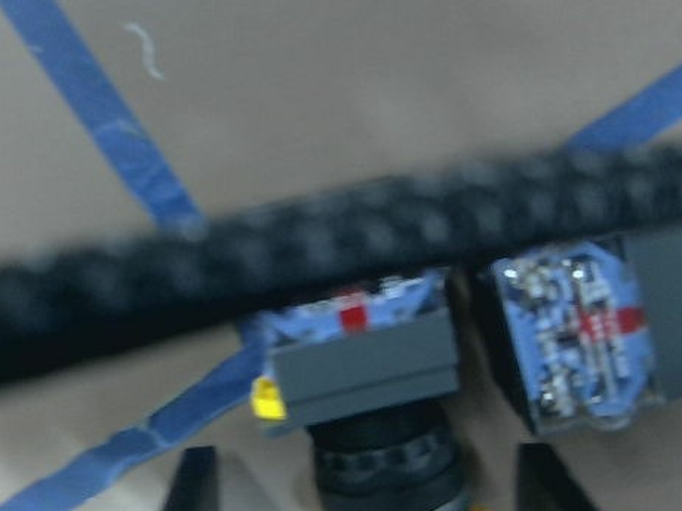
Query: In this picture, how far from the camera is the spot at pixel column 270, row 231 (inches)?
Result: 5.8 inches
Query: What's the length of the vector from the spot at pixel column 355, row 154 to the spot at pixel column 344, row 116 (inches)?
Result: 0.3 inches
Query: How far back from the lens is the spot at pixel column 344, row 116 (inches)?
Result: 5.7 inches
